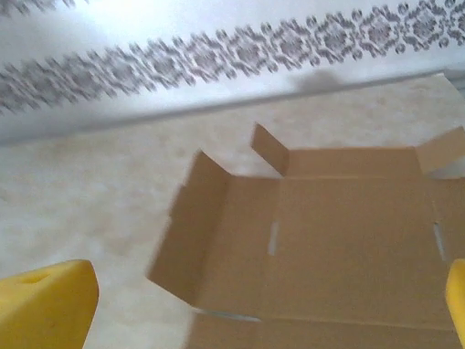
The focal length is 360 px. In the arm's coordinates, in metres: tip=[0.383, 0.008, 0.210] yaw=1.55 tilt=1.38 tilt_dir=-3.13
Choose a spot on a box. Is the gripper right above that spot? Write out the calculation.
Box: pixel (330, 255)
Where the gripper would land: below the image
Gap right in the image ≈ 0.020 m
Gap up in the image ≈ 0.137 m
Image right, in the arm's axes = (cos(yaw), sin(yaw)) = (cos(1.55), sin(1.55)) = (0.021, 1.000)
Image up, in the arm's axes = (-sin(yaw), cos(yaw)) = (-1.000, 0.021)
Move = gap right × image right + gap up × image up = 0.020 × (0.021, 1.000) + 0.137 × (-1.000, 0.021) = (-0.137, 0.023) m
Target = tip + move = (0.383, 0.008) + (-0.137, 0.023) = (0.246, 0.031) m
Distance to move = √((-0.137)² + 0.023²) = 0.139 m
Lined up (within 0.02 m)? 0.139 ≥ 0.02, so no
